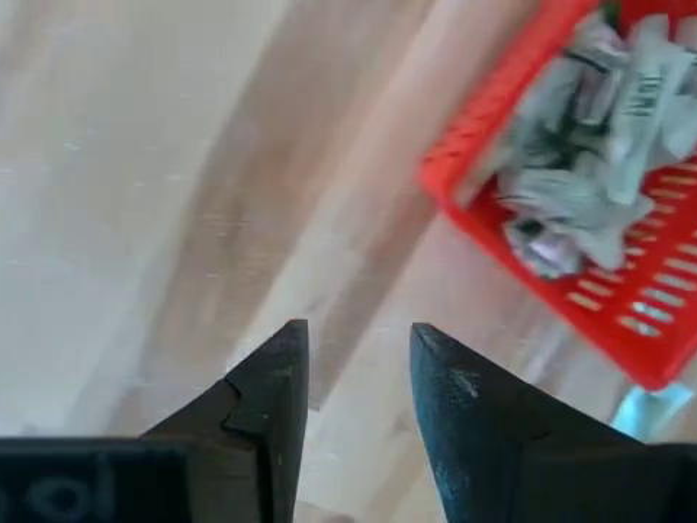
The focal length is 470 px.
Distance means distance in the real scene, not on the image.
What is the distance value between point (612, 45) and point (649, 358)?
0.11 m

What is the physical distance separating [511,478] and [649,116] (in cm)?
16.1

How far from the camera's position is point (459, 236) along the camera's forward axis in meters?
0.20

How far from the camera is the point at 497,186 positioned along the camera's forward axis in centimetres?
18.9

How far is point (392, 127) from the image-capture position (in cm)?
18.1

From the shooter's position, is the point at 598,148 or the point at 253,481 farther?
the point at 598,148

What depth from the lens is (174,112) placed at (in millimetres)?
159

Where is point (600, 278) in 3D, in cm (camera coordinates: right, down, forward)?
(10.3, 0.7, 19.7)

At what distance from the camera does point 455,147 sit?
148 millimetres

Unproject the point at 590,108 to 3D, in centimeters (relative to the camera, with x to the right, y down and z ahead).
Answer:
(8.9, -5.6, 17.8)

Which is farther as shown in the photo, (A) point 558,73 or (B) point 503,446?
(A) point 558,73

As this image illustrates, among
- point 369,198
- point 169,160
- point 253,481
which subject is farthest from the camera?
point 369,198

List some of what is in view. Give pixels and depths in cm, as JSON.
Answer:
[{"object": "red basket", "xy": [668, 311], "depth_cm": 17.6}]

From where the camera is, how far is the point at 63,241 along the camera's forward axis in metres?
0.16

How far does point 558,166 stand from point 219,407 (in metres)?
0.17

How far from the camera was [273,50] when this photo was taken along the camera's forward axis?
0.538 ft

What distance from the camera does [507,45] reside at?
187 millimetres

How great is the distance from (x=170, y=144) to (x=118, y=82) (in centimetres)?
2.6
